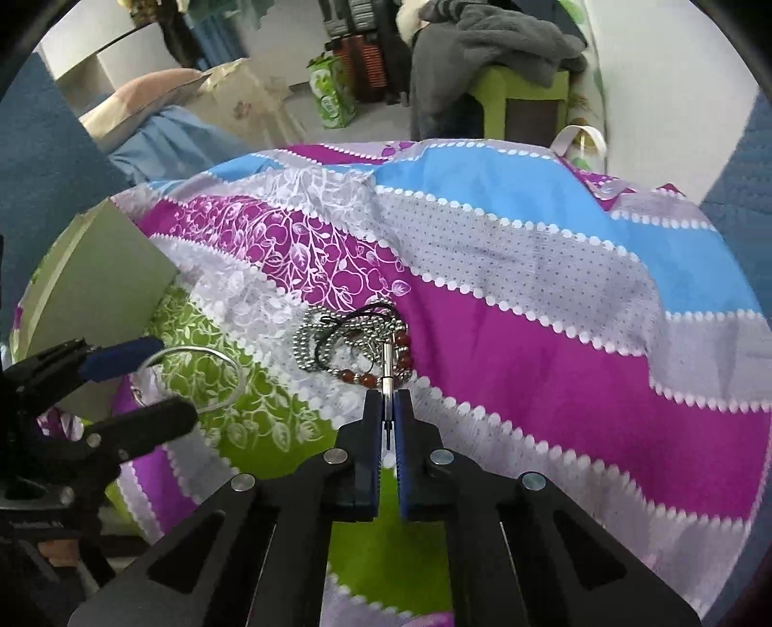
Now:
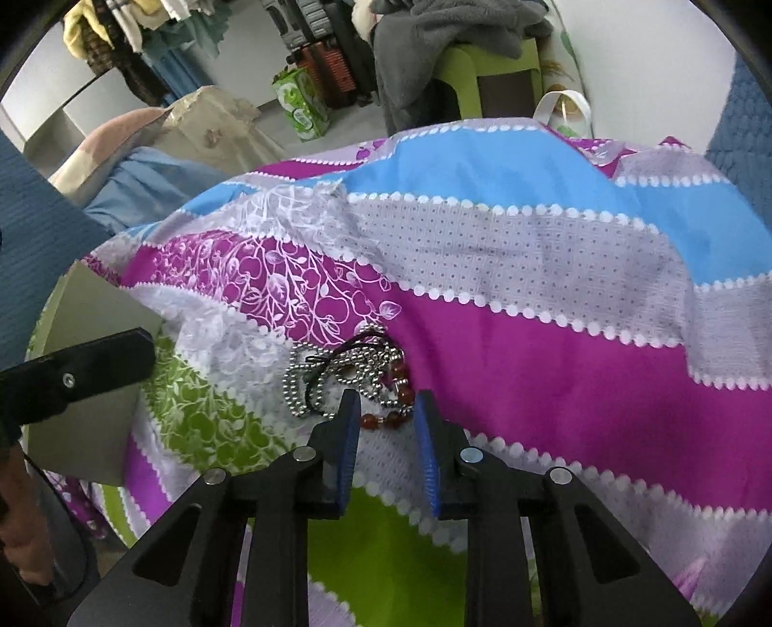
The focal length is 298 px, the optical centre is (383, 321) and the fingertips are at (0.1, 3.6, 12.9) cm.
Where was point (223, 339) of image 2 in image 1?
[241, 293]
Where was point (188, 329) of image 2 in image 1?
[206, 281]
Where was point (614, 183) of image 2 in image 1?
[610, 215]
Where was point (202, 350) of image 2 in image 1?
[218, 301]
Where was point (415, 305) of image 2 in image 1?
[421, 289]
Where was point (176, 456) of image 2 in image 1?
[175, 396]
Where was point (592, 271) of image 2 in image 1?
[575, 283]
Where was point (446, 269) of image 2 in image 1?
[452, 263]
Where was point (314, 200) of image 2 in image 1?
[345, 185]
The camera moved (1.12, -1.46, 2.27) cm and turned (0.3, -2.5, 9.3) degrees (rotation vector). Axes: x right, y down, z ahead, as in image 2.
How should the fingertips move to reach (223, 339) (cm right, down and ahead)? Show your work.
Same point in image 1: (241, 293)
Lens distortion: too large to triangulate
Estimated depth: about 17.5 cm
Right of the camera: about -10.5 cm
Down from the camera: about 1.1 cm
From the fingertips = (right, down, depth) - fingertips = (-10.5, 1.1, 17.5) - (0.1, 3.6, 12.9) = (-10.6, -2.5, 4.6) cm
Between the fingers? no
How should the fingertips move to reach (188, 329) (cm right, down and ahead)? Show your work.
Same point in image 1: (206, 281)
Lens distortion: too large to triangulate
Estimated depth: about 18.9 cm
Right of the camera: about -14.7 cm
Down from the camera: about 0.6 cm
From the fingertips = (right, down, depth) - fingertips = (-14.7, 0.6, 18.9) - (0.1, 3.6, 12.9) = (-14.8, -3.0, 6.0) cm
Between the fingers? no
